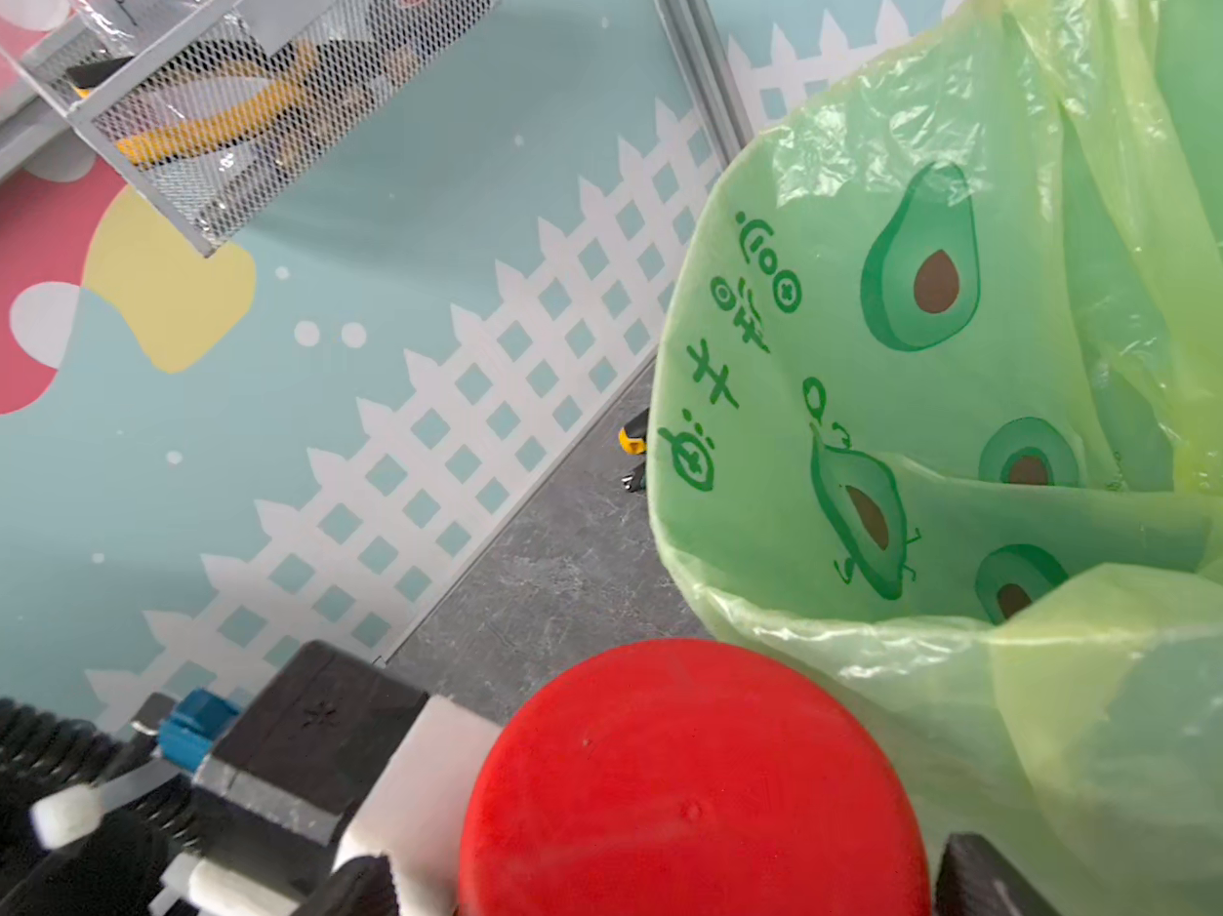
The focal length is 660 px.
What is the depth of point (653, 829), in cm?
8.6
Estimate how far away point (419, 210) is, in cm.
58.2
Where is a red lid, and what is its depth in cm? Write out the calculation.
Location: (696, 903)
Edges: (461, 889), (928, 889)
Span in pixels = 928 - 461 = 467 px
Real span ≈ 6.1 cm
Distance = focal length × real span / span in pixels = 660 × 6.1 / 467 = 8.6 cm
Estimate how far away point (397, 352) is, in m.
0.61
